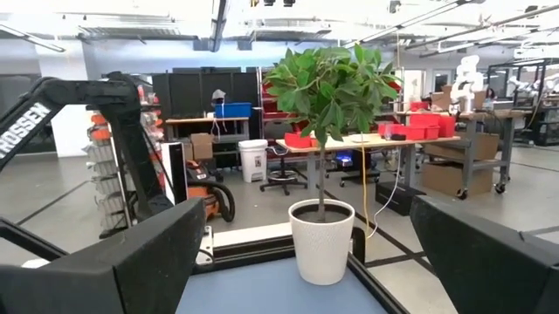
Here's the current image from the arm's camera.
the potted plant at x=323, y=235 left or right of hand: right
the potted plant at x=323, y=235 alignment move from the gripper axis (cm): right 6.4, down 24.6
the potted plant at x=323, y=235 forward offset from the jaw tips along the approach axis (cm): 31.9
